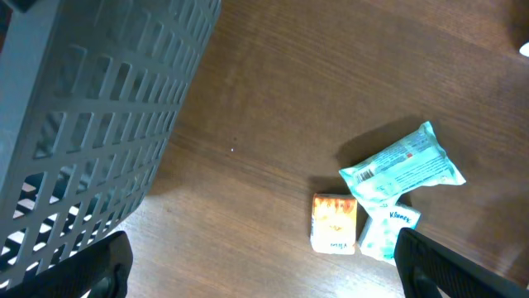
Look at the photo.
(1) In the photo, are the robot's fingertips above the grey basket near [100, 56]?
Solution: no
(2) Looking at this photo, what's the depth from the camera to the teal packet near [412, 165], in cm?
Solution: 32.0
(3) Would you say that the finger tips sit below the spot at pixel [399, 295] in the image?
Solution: no
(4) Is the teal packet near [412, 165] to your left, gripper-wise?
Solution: no
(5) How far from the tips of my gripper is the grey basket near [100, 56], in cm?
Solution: 14.8
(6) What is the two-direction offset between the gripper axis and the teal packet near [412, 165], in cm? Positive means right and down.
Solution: [17.5, 8.5]
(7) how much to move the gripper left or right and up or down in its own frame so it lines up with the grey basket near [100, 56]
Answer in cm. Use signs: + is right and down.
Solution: [-9.9, -5.2]
